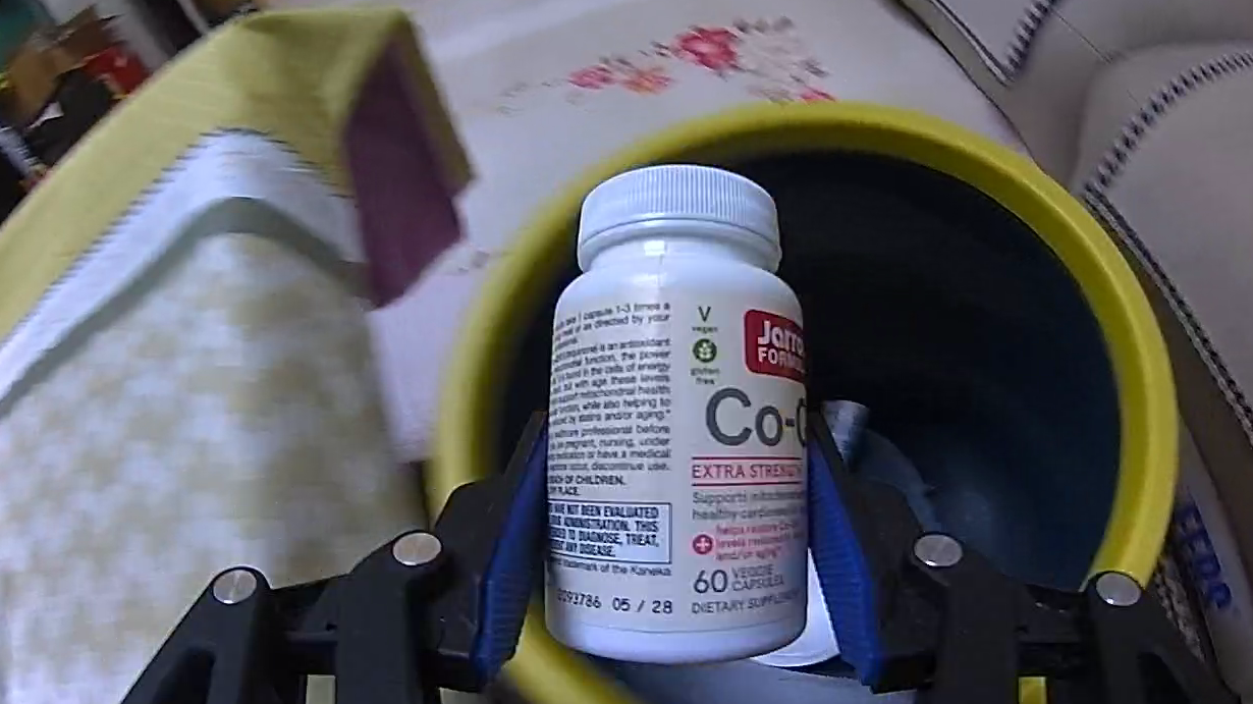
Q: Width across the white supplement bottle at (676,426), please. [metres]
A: 0.042 m.
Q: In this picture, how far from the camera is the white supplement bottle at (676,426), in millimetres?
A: 90 mm.
